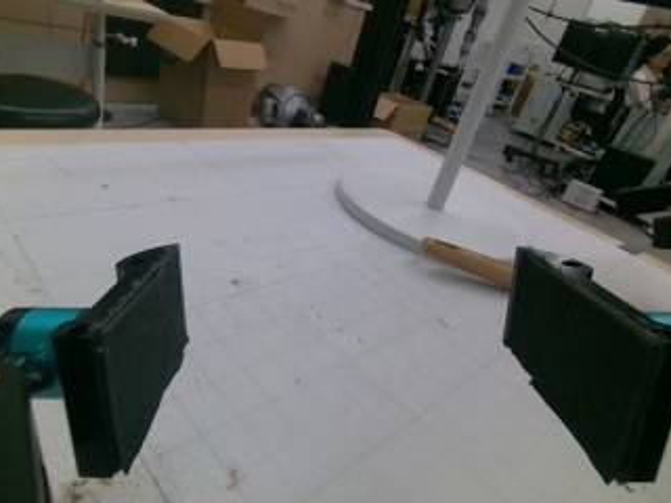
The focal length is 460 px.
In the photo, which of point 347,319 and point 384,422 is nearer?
point 384,422

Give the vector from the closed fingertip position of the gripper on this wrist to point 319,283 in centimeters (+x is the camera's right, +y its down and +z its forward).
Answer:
(-1.3, 1.6, 21.2)

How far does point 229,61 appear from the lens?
2.04 meters

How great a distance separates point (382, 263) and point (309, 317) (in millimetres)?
109

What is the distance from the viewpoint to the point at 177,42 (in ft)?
6.84

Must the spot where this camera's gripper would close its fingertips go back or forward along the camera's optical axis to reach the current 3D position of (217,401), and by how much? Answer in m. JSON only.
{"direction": "forward", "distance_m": 0.100}

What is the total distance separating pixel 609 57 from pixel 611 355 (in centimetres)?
387.3

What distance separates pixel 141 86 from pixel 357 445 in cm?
263.7

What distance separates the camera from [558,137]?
366.5 cm

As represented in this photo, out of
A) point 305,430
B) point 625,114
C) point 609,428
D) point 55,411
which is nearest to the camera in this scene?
point 609,428

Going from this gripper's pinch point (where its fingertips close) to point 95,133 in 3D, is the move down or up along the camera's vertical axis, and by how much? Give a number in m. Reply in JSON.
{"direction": "up", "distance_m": 0.129}

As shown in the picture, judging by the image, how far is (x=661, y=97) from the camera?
3.23 m

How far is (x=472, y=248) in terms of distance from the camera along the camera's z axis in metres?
0.43

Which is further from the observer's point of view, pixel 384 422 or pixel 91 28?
pixel 91 28

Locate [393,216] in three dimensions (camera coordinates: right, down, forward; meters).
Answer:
(0.053, -0.032, 0.435)

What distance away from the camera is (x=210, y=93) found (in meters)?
2.13

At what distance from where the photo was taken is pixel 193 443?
0.629 feet

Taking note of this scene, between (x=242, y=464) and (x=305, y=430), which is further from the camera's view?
(x=305, y=430)

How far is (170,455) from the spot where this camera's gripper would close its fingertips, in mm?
126

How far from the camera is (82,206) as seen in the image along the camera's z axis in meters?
0.33

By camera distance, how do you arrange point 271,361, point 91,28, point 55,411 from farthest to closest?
1. point 91,28
2. point 271,361
3. point 55,411

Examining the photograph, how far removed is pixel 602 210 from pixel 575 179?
277 mm

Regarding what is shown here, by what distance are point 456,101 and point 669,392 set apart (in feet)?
13.39

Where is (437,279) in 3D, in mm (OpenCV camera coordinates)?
(82, 23, 380)

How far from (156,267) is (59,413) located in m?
0.15

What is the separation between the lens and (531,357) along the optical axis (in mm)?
94

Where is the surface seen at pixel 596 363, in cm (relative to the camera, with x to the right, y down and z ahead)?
(4.1, 1.8, 7.5)
